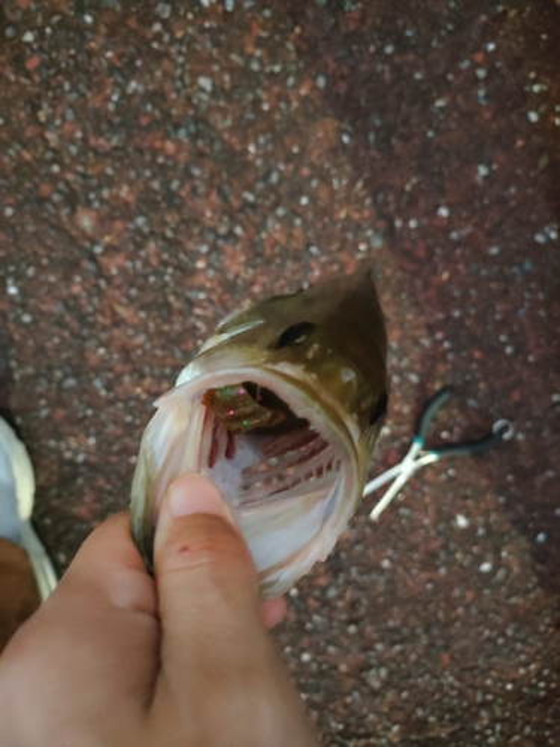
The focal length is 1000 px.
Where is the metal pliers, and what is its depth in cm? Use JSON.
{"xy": [435, 453], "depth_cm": 85.5}
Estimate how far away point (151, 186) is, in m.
0.842
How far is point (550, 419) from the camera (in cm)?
88.1
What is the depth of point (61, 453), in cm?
88.2
